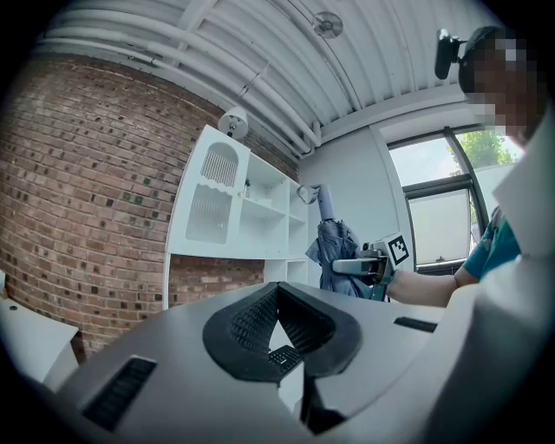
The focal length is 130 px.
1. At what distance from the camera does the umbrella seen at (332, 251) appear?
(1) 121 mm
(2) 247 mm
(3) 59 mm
(2)
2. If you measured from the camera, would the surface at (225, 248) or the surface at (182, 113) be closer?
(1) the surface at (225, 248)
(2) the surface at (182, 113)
(1)
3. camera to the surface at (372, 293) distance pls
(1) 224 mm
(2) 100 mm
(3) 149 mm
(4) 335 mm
(1)
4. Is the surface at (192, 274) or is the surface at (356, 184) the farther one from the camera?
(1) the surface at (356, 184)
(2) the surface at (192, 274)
(1)
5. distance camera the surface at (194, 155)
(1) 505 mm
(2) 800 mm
(1)
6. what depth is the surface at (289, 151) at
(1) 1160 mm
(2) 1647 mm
(2)
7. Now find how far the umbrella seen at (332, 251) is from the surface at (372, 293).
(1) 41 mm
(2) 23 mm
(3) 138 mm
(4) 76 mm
(3)
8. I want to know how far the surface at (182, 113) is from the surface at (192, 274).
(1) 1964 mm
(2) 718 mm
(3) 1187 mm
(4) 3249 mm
(3)
